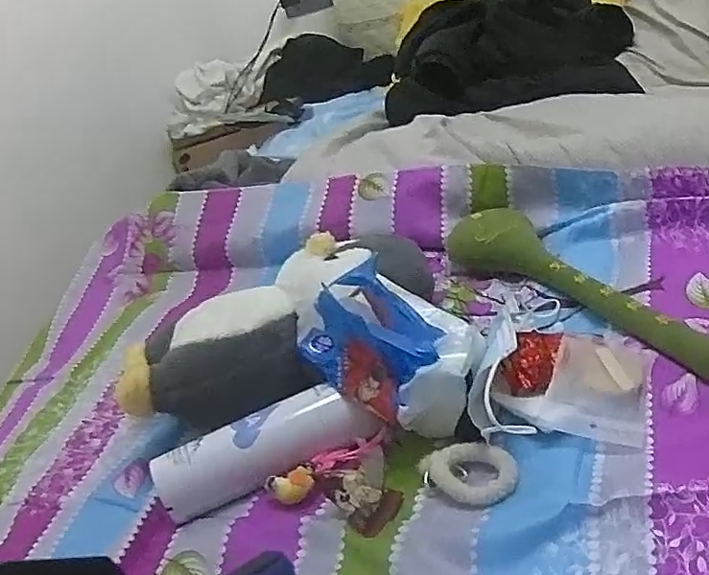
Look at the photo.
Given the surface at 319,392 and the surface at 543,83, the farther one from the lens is the surface at 543,83.
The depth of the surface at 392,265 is 0.67 meters.
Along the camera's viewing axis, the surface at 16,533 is 0.63 meters out.
